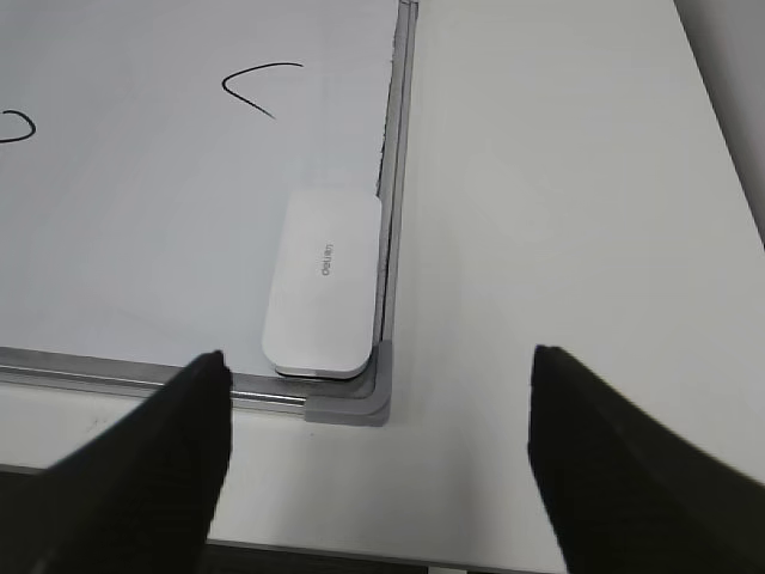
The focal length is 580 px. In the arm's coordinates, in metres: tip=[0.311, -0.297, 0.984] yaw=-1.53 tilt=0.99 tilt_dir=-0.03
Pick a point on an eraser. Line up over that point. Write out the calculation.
Eraser: pixel (324, 286)
Spot straight below the gripper: (331, 536)
Error right in the picture ≈ -0.009 m
Error up in the picture ≈ 0.126 m
Picture right, in the arm's axes = (cos(yaw), sin(yaw)) = (cos(-1.53), sin(-1.53)) = (0.041, -0.999)
Picture up, in the arm's axes = (-sin(yaw), cos(yaw)) = (0.999, 0.041)
Move = error right · picture right + error up · picture up = -0.009 · (0.041, -0.999) + 0.126 · (0.999, 0.041) = (0.126, 0.014) m
Target = tip + move = (0.311, -0.297) + (0.126, 0.014) = (0.437, -0.283) m
Length of the move = √(0.126² + 0.014²) = 0.127 m
Lined up before moving (within 0.02 m)? 0.127 ≥ 0.02, so no
